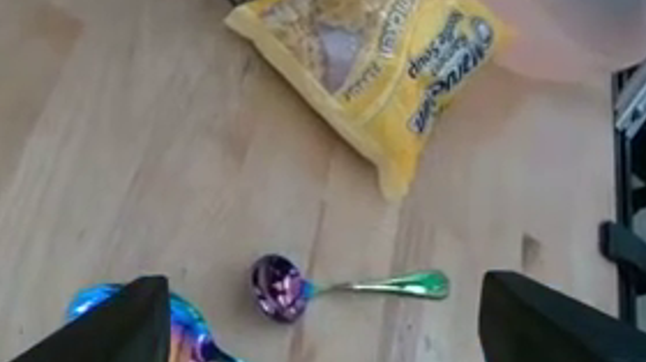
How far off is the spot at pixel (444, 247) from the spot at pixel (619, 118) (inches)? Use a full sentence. The spot at pixel (619, 118) and the spot at pixel (444, 247) are 9.6 in apart.
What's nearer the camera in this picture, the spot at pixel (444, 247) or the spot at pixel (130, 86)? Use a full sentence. Of the spot at pixel (444, 247) and the spot at pixel (130, 86), nearest the camera position is the spot at pixel (130, 86).
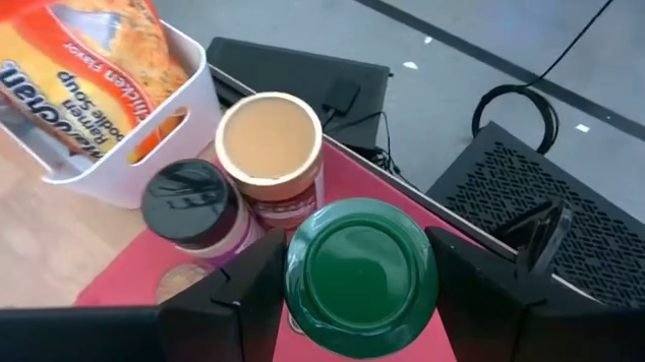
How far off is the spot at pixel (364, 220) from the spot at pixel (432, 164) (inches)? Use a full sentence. The spot at pixel (432, 164) and the spot at pixel (364, 220) are 47.5 in apart.
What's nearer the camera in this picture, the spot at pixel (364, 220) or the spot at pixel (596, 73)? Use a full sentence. Of the spot at pixel (364, 220) and the spot at pixel (596, 73), nearest the camera position is the spot at pixel (364, 220).
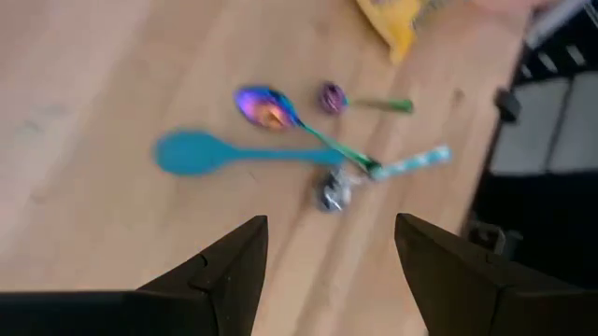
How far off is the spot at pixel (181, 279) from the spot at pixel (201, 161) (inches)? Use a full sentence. The spot at pixel (201, 161) and the spot at pixel (181, 279) are 7.5 in apart.
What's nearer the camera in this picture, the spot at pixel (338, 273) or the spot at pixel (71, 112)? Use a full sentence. Of the spot at pixel (338, 273) and the spot at pixel (71, 112), nearest the camera position is the spot at pixel (71, 112).
